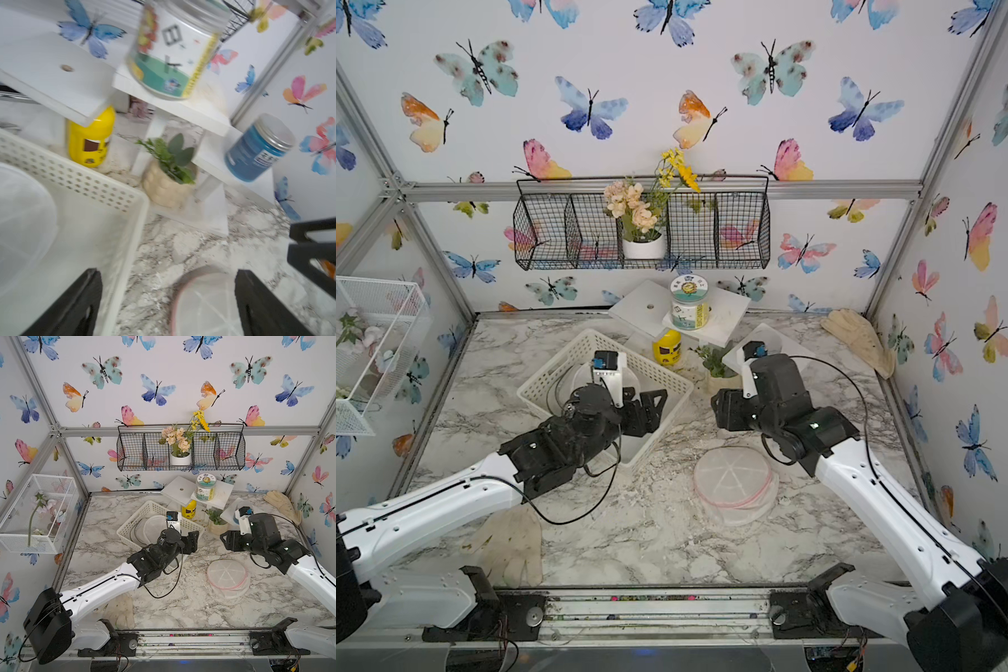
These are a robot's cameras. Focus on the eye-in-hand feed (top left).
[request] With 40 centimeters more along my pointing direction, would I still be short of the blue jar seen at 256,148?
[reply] No
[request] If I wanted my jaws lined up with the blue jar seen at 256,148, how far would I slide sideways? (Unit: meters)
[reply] 0.126 right
